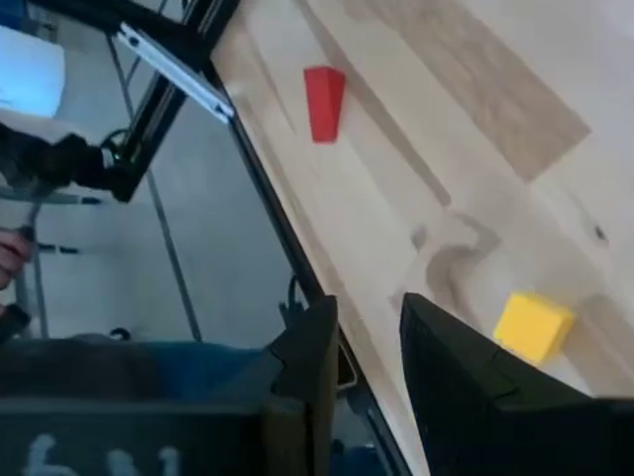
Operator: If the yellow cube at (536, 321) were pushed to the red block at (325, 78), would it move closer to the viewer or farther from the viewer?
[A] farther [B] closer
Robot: A
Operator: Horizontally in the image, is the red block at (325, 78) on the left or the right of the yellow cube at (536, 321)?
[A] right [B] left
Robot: B
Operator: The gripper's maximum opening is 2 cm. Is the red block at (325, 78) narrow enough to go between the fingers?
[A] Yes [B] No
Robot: B
